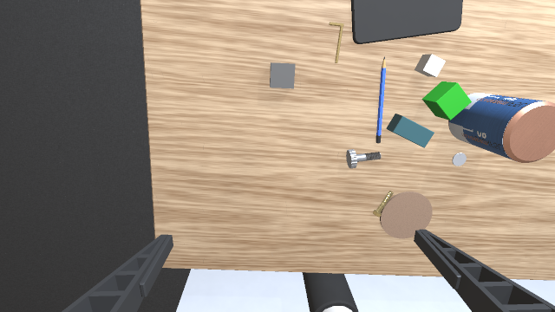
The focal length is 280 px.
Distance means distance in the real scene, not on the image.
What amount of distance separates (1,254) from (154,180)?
1489 mm

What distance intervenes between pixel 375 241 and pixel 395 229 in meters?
0.040

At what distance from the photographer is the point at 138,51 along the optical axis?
3.516 feet

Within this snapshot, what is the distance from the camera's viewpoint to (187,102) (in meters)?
0.398

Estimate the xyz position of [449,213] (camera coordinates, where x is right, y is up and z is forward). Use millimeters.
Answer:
(296, -99, 477)

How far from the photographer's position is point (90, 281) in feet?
4.555

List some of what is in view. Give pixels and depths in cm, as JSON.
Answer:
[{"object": "bolt", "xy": [355, 158], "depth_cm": 40.8}, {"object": "cube", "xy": [282, 75], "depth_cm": 36.2}, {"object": "hex key", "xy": [339, 38], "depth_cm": 37.8}, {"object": "block", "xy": [410, 130], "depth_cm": 40.1}, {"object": "phone", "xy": [402, 18], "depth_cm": 36.9}, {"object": "pencil", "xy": [381, 101], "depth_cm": 40.4}]

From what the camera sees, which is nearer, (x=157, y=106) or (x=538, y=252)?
(x=157, y=106)

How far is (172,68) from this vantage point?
1.255 ft

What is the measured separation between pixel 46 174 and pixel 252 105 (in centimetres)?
126.7

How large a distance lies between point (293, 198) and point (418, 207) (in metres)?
0.211

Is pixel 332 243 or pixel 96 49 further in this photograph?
pixel 96 49

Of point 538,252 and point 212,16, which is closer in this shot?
point 212,16

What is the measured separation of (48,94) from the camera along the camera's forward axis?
1.104 m

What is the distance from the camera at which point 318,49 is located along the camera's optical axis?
38.4 cm

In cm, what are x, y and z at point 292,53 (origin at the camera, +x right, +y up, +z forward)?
(2.1, 14.2, 38.4)

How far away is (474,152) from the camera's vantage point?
44.4 cm

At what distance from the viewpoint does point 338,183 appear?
449mm
